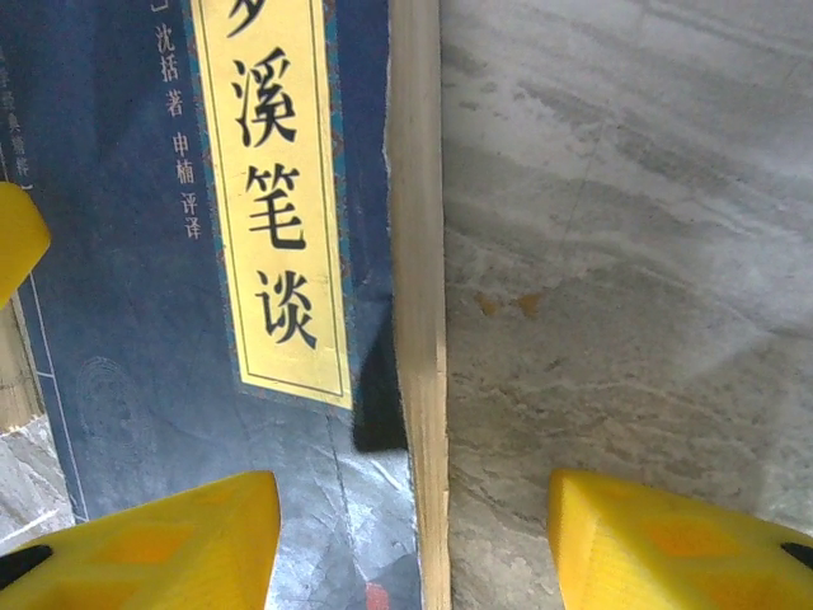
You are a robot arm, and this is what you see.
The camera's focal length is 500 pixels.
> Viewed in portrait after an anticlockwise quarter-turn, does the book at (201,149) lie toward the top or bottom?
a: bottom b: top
a
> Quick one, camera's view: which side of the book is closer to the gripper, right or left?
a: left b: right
b
